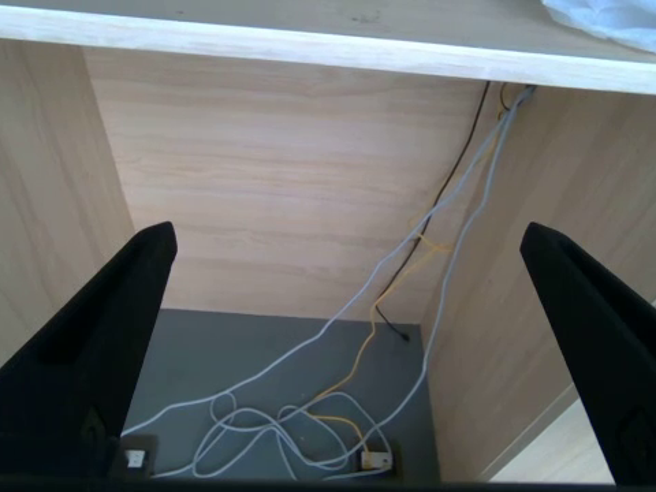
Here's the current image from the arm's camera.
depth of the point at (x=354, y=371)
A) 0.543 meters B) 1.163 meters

B) 1.163 meters

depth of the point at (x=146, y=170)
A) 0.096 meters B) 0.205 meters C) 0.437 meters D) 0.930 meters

D) 0.930 meters

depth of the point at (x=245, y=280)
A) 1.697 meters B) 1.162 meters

B) 1.162 meters

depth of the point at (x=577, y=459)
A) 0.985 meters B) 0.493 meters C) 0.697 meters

C) 0.697 meters

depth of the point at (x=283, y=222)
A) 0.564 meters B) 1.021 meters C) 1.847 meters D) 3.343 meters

B) 1.021 meters

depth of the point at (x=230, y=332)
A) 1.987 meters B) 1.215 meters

B) 1.215 meters

